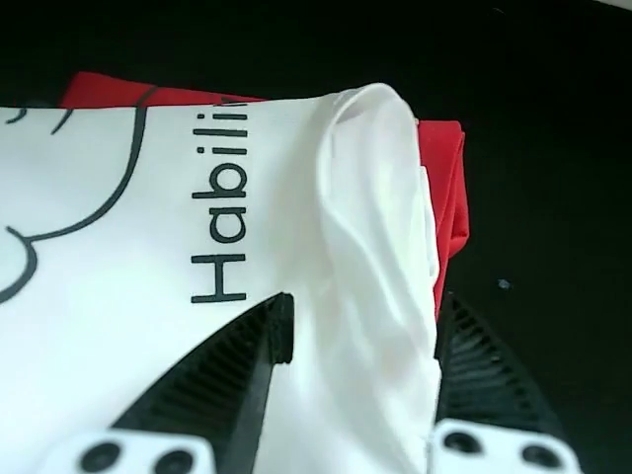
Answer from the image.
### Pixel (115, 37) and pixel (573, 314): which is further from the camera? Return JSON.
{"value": "pixel (573, 314)"}

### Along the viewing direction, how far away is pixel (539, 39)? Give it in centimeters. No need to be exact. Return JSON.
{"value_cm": 28}

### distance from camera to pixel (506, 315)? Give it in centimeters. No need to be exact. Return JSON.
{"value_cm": 25}

